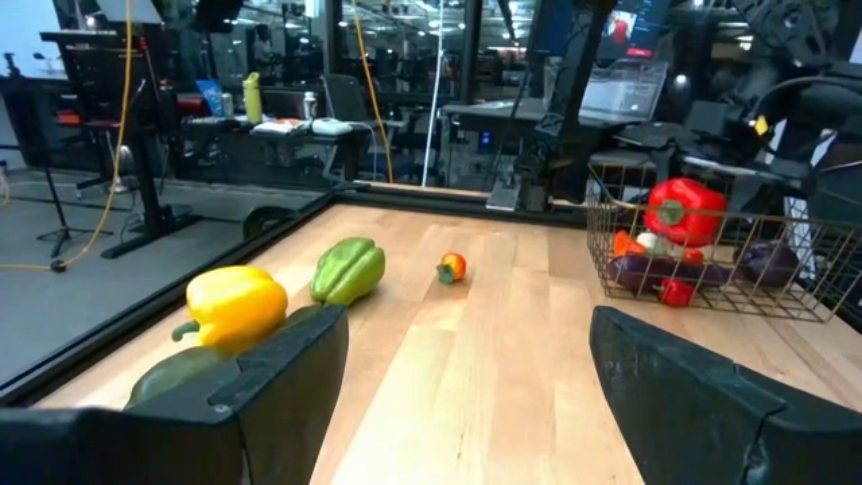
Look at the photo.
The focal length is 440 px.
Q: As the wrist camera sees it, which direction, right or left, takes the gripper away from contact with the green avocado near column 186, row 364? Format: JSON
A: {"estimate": "right"}
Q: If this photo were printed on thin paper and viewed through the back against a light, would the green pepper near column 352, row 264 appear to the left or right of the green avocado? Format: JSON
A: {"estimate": "left"}
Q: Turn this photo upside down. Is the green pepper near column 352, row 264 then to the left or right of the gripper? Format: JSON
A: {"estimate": "right"}
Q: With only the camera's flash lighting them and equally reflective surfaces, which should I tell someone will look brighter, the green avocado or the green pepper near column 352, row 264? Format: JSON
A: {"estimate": "the green avocado"}
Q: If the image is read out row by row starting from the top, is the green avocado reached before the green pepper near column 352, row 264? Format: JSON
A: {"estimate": "no"}
